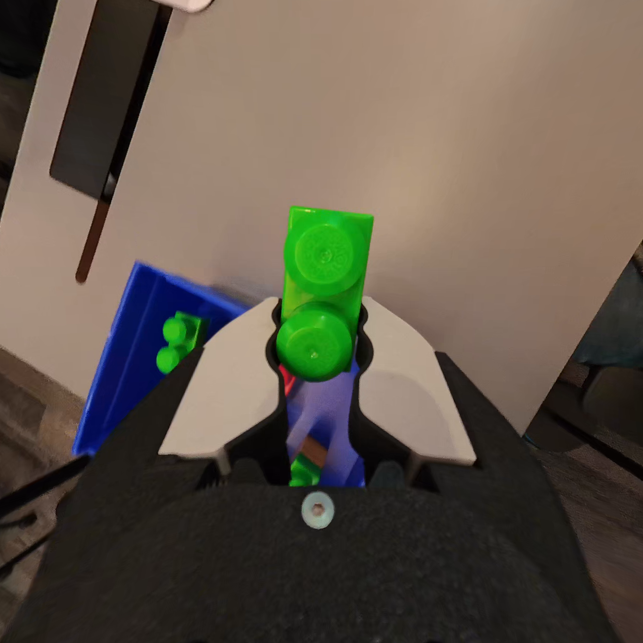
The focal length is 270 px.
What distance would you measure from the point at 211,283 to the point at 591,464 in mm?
1306

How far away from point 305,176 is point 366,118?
0.291 ft

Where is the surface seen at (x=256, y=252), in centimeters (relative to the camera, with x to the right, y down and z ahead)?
(-8.0, -8.5, 33.7)

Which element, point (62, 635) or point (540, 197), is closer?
point (62, 635)

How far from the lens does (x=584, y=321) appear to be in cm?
27.4

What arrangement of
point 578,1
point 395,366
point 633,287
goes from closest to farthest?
point 395,366 → point 578,1 → point 633,287

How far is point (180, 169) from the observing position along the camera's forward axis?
349 mm

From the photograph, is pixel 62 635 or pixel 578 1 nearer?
pixel 62 635

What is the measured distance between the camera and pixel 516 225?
28.0 centimetres

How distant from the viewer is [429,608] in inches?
1.56

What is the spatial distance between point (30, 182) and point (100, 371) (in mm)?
350

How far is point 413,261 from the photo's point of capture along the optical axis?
302 millimetres

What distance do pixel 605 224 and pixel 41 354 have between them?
0.728 meters

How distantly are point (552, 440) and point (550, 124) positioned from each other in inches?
40.09

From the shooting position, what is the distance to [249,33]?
12.61 inches

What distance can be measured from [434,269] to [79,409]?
1.775 m

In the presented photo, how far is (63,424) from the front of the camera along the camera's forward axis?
1393mm

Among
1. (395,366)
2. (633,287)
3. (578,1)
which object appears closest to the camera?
(395,366)

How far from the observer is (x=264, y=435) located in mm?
69

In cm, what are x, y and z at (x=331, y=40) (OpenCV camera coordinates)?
(1.1, -31.2, 30.3)

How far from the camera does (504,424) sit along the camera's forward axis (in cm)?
7.0

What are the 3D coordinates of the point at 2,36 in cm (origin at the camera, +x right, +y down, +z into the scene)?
(-82.1, -73.5, 70.0)

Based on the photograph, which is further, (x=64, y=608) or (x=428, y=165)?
(x=428, y=165)
